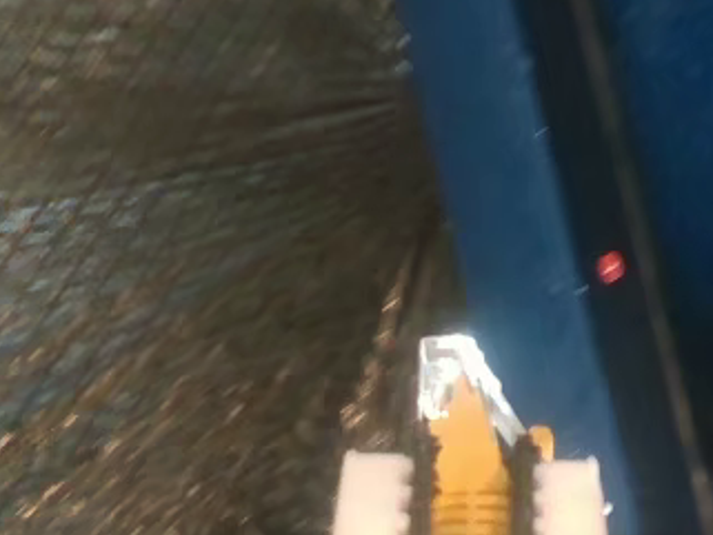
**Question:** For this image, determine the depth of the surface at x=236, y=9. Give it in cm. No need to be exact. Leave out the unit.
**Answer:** 45

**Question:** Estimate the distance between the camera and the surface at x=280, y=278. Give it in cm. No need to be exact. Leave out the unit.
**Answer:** 44

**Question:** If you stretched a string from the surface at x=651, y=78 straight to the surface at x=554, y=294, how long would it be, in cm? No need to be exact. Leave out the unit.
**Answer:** 10

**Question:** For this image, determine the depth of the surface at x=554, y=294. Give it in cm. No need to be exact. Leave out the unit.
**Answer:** 53

